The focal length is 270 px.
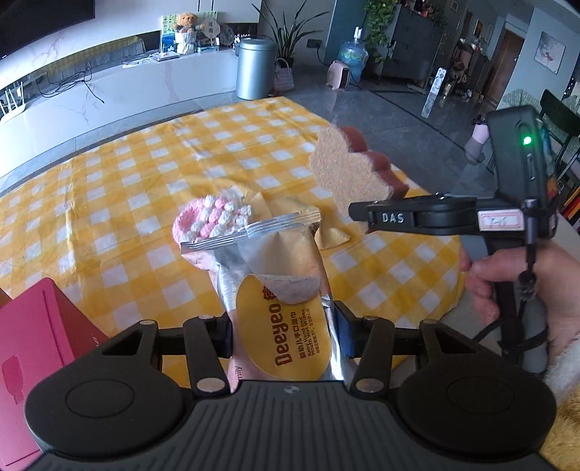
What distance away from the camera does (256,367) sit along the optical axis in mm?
107

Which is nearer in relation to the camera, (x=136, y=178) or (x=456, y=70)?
(x=136, y=178)

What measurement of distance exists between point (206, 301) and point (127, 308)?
0.284ft

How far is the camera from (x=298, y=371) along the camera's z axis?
0.110 metres

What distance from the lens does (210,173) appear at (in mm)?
388

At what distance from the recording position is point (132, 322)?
0.754ft

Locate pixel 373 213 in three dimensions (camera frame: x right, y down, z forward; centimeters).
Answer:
(6.0, -2.1, 19.0)

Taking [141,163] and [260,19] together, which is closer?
[141,163]

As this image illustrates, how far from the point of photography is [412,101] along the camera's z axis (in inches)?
86.24

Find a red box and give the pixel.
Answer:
(36,363)

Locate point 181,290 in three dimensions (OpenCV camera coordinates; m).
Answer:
(-0.114, 0.050, 0.264)

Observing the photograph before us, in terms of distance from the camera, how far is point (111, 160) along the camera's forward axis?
0.379 meters

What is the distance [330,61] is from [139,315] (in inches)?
104.86

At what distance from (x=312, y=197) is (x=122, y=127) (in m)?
1.358

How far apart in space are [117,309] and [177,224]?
0.387ft

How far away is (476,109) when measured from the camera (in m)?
2.970

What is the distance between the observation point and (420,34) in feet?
6.705

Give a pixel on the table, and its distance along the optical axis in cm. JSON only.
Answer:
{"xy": [108, 173], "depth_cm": 35.8}

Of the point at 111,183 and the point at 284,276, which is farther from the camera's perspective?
the point at 111,183
